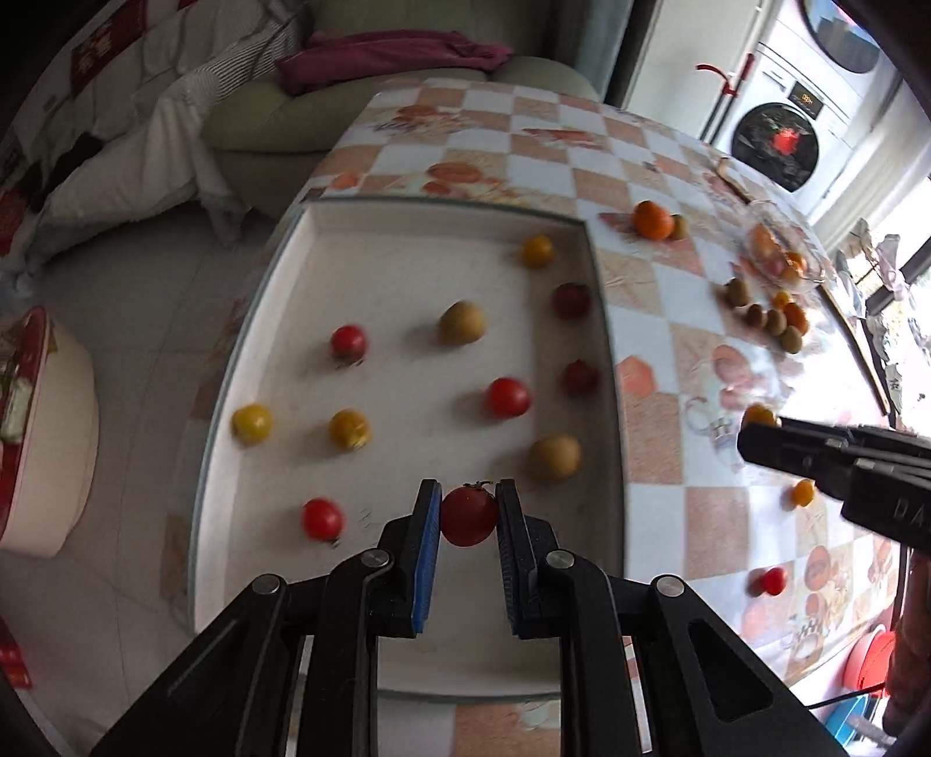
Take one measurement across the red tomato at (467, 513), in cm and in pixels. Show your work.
True span: about 2.1 cm
Endpoints: (462, 485), (473, 546)
Span in the image = sqrt((473 - 462)^2 + (546 - 485)^2) = 62 px
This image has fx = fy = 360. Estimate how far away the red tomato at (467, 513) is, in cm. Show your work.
Depth = focal length * true span / span in the image = 360 * 2.1 / 62 = 12.2 cm
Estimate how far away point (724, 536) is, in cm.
18.4
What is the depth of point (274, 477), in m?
0.175
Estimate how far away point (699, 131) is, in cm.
64.2
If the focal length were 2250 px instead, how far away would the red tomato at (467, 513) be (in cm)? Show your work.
Depth = focal length * true span / span in the image = 2250 * 2.1 / 62 = 76.2 cm
